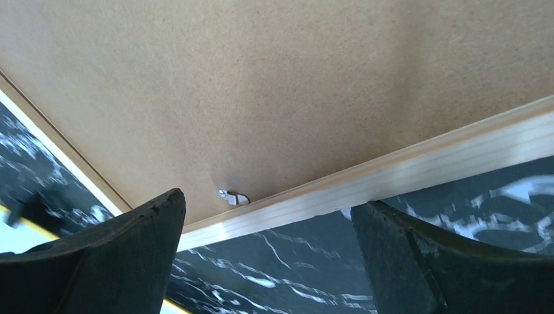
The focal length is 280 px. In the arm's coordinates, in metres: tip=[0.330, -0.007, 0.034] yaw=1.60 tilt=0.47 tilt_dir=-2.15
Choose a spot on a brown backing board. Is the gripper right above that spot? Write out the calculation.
Brown backing board: pixel (241, 96)
Where the gripper would land: (277, 177)
Error right in the picture ≈ -0.020 m
Error up in the picture ≈ 0.046 m
Picture right, in the arm's axes = (cos(yaw), sin(yaw)) = (cos(1.60), sin(1.60)) = (-0.029, 1.000)
Picture up, in the arm's axes = (-sin(yaw), cos(yaw)) = (-1.000, -0.029)
Move = error right × picture right + error up × picture up = -0.020 × (-0.029, 1.000) + 0.046 × (-1.000, -0.029) = (-0.045, -0.021) m
Target = tip + move = (0.330, -0.007) + (-0.045, -0.021) = (0.285, -0.028) m
Distance to move = √((-0.045)² + (-0.021)²) = 0.050 m
Lined up (within 0.02 m)? 0.050 ≥ 0.02, so no
